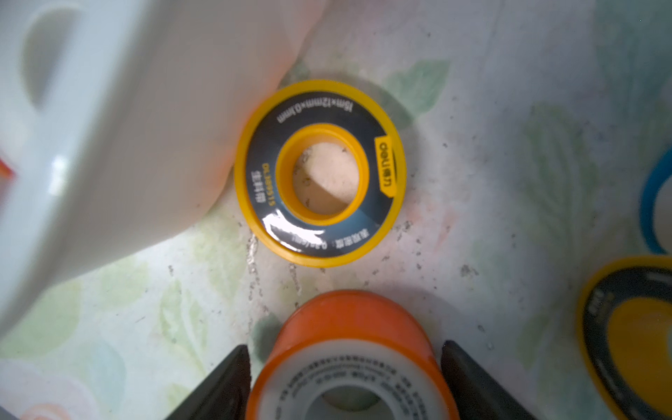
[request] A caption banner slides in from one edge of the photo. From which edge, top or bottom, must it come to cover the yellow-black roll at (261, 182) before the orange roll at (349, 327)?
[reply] Top
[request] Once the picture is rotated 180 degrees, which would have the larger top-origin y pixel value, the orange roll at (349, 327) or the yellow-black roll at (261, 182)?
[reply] The yellow-black roll
